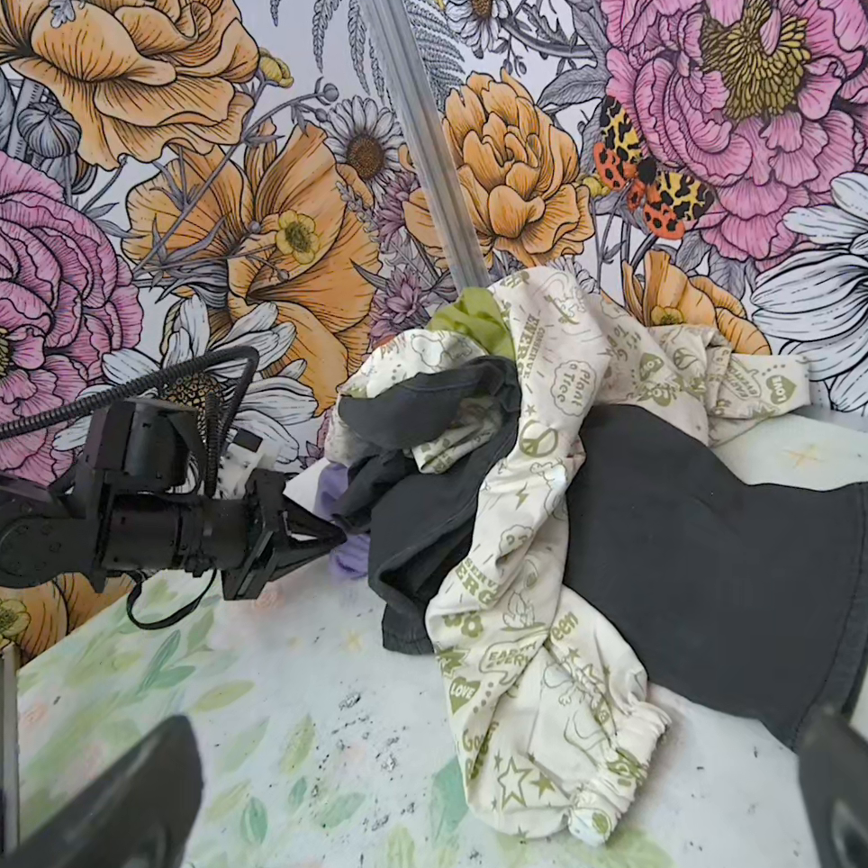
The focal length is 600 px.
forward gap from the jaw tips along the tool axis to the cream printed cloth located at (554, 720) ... 0.197 m.
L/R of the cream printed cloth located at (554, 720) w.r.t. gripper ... Right.
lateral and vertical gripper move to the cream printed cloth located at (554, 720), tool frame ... Right by 0.039 m / down by 0.256 m.
